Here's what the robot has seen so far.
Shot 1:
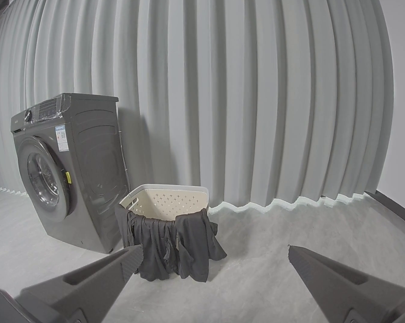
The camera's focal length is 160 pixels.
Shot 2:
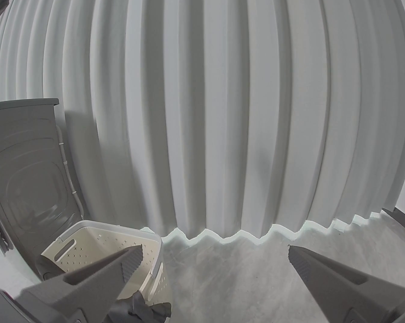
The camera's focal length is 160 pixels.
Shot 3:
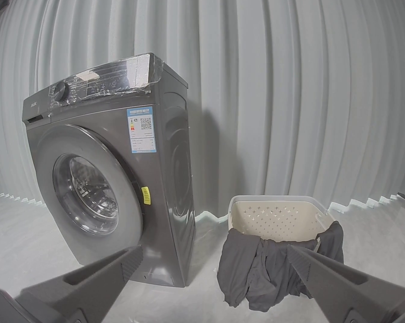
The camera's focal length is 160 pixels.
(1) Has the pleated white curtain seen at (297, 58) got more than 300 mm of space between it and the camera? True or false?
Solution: True.
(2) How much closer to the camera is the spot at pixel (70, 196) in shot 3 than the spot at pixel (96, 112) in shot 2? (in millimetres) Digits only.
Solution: 157
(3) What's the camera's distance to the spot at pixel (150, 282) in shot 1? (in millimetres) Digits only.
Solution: 594
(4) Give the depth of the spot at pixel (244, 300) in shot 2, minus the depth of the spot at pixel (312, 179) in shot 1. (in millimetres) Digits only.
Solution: -592
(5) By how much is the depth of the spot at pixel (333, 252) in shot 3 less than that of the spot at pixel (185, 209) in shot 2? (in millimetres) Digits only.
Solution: 434
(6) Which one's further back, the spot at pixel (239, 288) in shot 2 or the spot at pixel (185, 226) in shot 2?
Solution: spot at pixel (185, 226) in shot 2
